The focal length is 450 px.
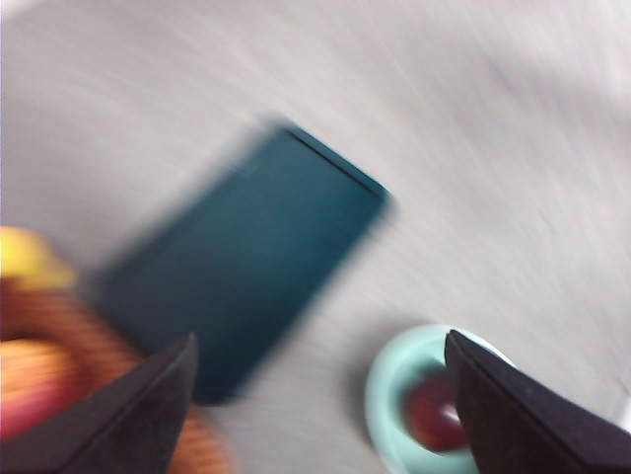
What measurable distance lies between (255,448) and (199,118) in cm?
32.3

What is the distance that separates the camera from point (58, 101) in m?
0.465

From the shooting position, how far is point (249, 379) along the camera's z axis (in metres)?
0.363

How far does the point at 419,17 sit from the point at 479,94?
0.132 metres

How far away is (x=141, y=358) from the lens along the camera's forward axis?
356mm

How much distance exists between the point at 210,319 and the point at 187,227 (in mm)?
90

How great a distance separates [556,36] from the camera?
1.851ft

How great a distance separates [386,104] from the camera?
1.637 feet

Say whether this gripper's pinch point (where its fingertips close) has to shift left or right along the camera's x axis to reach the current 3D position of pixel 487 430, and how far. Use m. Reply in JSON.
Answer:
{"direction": "right", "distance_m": 0.035}

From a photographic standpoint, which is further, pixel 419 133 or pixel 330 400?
pixel 419 133

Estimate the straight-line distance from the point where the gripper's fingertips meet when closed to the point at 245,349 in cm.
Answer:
26.3

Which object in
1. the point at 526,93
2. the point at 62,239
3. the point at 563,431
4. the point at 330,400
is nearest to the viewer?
the point at 563,431

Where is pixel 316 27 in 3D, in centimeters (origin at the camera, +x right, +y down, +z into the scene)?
(-0.7, -25.2, 53.8)

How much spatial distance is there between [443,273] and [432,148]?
141 millimetres

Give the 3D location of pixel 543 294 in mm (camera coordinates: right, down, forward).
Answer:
(204, 53, 416)

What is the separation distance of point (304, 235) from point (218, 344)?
0.123 m

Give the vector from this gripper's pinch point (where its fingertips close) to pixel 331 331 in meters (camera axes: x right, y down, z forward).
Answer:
(0.007, 0.051, 0.263)

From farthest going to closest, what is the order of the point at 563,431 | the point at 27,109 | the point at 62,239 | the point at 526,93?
the point at 526,93 → the point at 27,109 → the point at 62,239 → the point at 563,431

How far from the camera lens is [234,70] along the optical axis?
50.1cm

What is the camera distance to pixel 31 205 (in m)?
0.412

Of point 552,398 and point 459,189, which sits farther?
point 459,189

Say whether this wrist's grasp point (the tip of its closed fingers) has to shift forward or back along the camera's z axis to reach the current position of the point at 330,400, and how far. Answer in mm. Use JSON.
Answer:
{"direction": "forward", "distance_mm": 238}

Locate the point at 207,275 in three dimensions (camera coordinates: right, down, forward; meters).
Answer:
(-0.102, 0.033, 0.395)

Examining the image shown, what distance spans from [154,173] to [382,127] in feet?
0.786

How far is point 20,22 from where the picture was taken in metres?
0.505

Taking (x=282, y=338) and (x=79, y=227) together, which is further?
(x=79, y=227)

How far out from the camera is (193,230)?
412mm
